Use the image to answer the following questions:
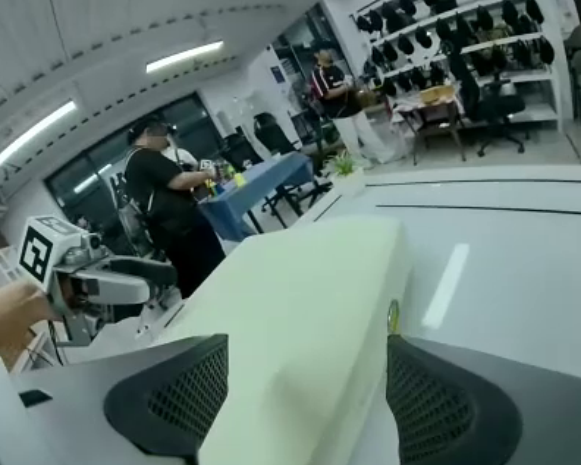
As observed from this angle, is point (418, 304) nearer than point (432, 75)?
Yes

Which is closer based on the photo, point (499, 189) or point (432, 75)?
point (499, 189)

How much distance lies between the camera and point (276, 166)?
1.55 meters

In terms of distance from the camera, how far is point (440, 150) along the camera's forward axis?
6.890 ft

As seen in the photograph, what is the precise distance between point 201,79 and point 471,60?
4.69 metres

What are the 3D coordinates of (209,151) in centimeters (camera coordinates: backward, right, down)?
(-456.0, -178.9, -174.6)

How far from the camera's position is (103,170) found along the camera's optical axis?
3461 mm

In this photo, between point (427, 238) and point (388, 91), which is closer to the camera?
point (427, 238)

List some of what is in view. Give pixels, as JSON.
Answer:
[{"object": "board", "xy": [295, 335]}]

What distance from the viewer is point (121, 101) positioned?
314.8 cm

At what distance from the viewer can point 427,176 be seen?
0.36 metres

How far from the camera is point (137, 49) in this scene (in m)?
1.92

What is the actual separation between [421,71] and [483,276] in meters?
2.90

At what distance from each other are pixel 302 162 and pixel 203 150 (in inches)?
144.15

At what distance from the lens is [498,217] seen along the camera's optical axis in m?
0.21

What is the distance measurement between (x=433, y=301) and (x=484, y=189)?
204 mm

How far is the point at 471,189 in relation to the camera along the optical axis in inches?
10.48

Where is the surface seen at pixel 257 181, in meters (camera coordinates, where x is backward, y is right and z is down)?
(-1.465, -0.224, -0.344)
